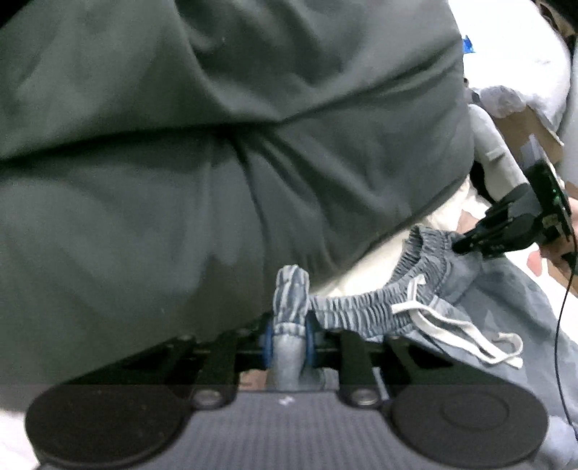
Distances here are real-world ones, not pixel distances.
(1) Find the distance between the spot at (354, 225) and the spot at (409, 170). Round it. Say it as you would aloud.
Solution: Nine centimetres
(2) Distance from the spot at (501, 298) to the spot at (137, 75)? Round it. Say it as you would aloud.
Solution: Forty-two centimetres
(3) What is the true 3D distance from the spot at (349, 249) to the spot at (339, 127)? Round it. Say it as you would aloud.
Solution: Eleven centimetres
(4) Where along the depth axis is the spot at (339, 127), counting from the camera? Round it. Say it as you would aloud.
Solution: Eighteen centimetres
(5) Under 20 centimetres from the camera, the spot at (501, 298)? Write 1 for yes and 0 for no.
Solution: 0
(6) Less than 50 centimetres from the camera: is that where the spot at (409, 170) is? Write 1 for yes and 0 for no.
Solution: 1
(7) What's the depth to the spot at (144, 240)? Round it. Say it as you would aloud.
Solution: Twelve centimetres
